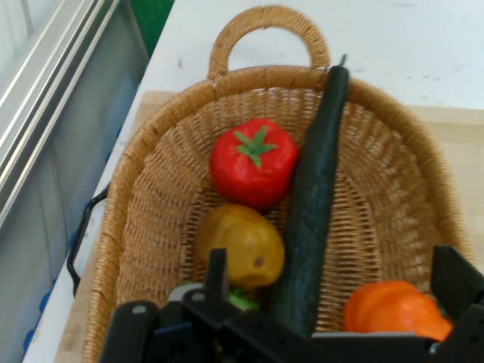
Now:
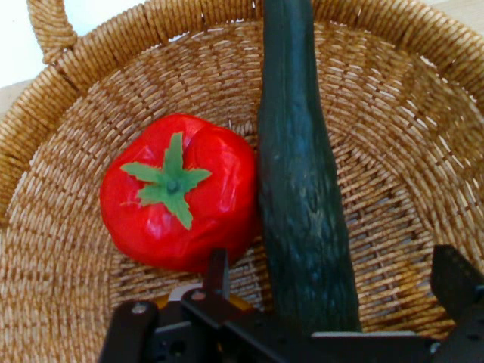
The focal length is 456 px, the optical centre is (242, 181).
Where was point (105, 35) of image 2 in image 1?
[241, 74]
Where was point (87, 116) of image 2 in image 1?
[211, 112]
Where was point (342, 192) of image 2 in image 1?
[335, 195]
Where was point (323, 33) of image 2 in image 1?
[349, 109]
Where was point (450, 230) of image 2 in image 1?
[386, 228]
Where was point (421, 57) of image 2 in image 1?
[395, 131]
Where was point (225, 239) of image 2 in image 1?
[272, 183]
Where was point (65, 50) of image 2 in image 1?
[219, 74]
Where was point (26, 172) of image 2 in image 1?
[173, 127]
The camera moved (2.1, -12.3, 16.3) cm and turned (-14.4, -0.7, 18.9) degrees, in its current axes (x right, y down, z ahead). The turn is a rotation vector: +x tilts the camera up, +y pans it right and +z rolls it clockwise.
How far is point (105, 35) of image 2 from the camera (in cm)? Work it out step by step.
Match in image 1: (241, 74)
Lens distortion: small
With the camera's turn undone = (241, 74) rotated by (14.4, 0.7, -18.9) degrees = (189, -49)
Parallax in x = 189 − 105 = 84 px
Pixels from centre = 189 − 242 = -53 px
Depth = (focal length × move right − pixels from centre × move ahead) / parallax = (456 × 2.1 − (-53) × 16.3) / 84 = (957.6 − (-863.9)) / 84 = 1821.5 / 84 = 21.7 cm
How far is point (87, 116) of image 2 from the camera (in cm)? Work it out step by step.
Match in image 1: (211, 112)
Lens distortion: small
With the camera's turn undone = (211, 112) rotated by (14.4, 0.7, -18.9) degrees = (173, 4)
Parallax in y = 4 − 116 = -112 px
Pixels from centre = 4 − 181 = -177 px
Depth = (focal length × move down − pixels from centre × move ahead) / parallax = (456 × (-12.3) − (-177) × 16.3) / (-112) = (-5608.8 − (-2885.1)) / (-112) = -2723.7 / (-112) = 24.3 cm
